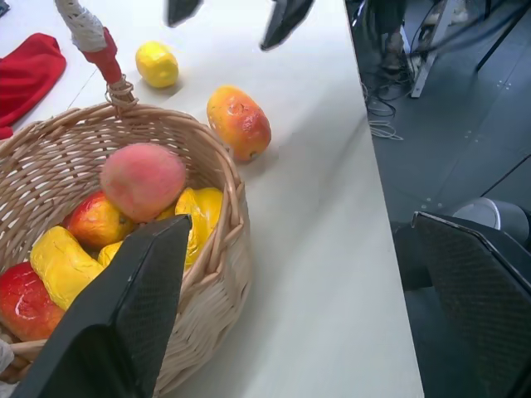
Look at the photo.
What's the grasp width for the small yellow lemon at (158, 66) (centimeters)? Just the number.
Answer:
6.4
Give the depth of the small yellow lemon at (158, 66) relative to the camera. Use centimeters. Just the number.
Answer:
43.1
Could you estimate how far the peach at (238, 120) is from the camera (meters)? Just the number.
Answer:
0.331
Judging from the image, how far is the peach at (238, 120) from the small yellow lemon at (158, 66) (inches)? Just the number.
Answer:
7.1
